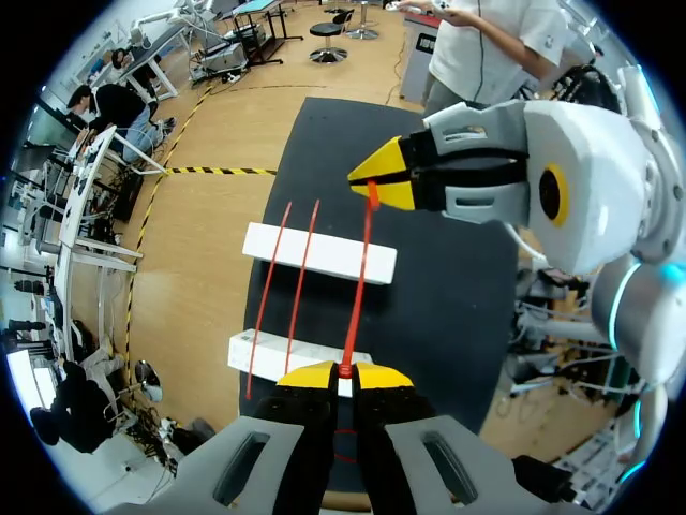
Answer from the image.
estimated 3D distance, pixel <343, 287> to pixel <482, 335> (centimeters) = 38.3
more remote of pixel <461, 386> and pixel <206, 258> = pixel <206, 258>
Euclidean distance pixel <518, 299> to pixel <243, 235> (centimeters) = 167.2
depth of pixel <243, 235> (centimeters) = 128.5
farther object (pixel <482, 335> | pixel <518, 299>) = pixel <518, 299>
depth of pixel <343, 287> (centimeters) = 50.2
